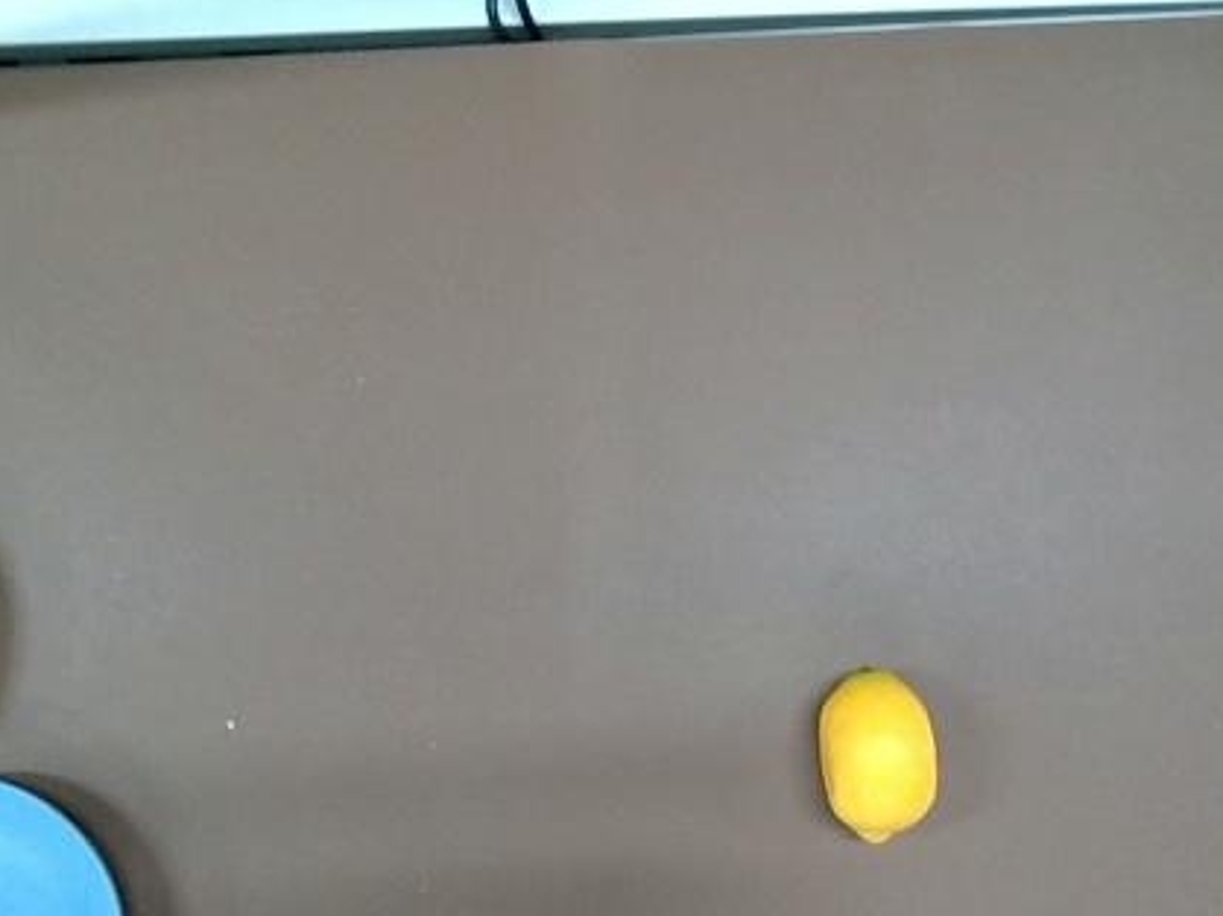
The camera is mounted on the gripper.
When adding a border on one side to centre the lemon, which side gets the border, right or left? Right
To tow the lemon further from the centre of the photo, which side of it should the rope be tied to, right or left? Right
